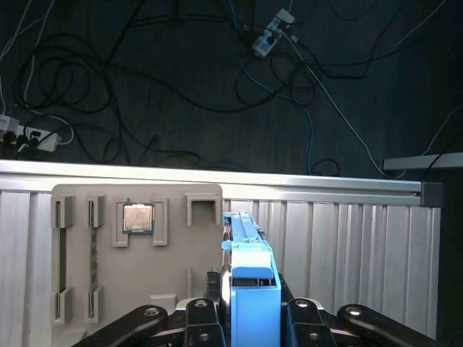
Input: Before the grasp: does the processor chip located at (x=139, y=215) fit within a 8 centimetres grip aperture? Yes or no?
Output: Yes.
